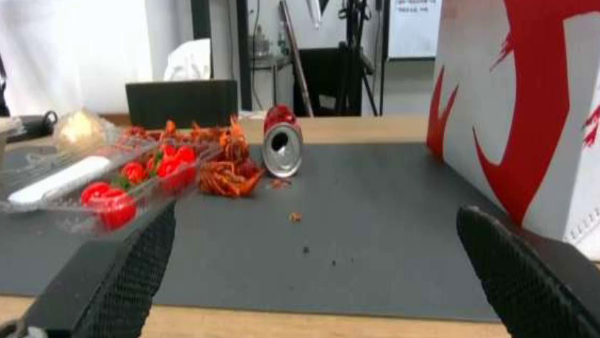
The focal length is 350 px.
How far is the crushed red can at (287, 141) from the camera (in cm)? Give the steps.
Physical span ~ 5.2 cm
Edge pixels: (263, 141), (303, 141)
Span in the image = 303 - 263 = 40 px
Distance from the camera = focal length * physical span / span in the image = 350 * 5.2 / 40 = 45.5 cm
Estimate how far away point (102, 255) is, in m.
0.09
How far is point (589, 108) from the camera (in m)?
0.23
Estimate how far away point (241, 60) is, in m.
1.40
